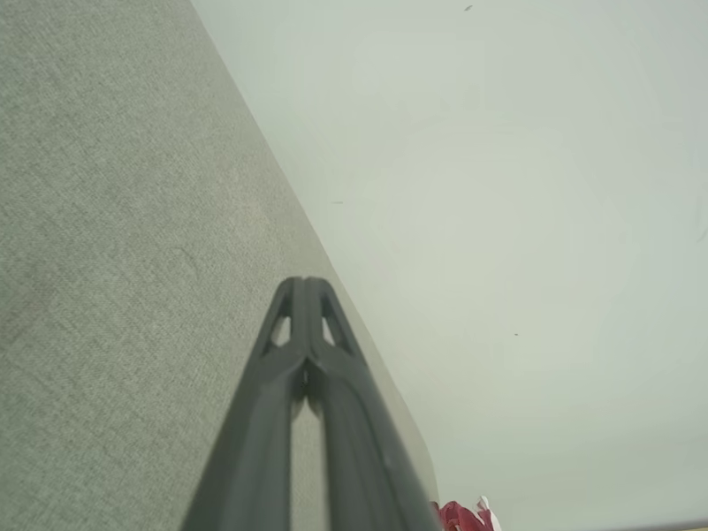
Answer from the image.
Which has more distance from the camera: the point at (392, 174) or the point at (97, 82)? The more distant is the point at (392, 174).
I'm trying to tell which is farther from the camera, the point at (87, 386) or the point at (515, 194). The point at (515, 194) is further away.
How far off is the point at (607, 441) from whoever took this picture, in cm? Looks like 101 cm.
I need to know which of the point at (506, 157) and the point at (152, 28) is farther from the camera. The more distant is the point at (506, 157).
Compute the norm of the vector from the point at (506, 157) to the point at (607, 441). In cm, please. Straight line: 74 cm.
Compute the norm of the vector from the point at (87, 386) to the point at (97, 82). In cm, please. About 15 cm, straight-line.
